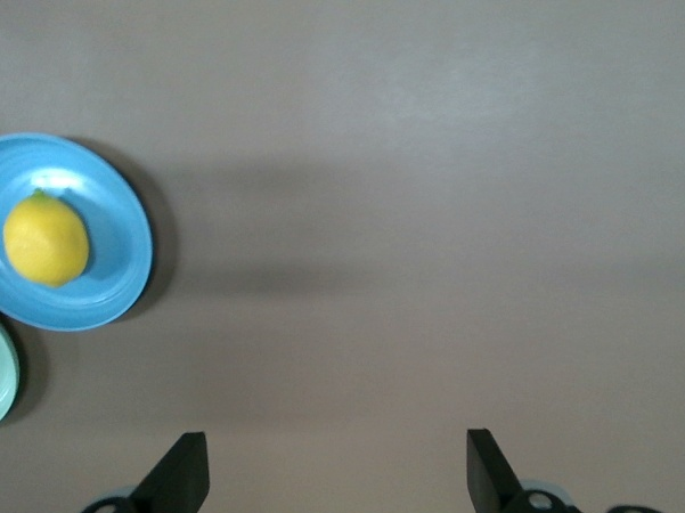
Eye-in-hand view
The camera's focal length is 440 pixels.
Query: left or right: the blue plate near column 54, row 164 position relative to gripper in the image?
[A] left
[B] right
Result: [A]
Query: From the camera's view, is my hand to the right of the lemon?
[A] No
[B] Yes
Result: [B]
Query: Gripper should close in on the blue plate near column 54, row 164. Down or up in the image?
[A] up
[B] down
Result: [A]
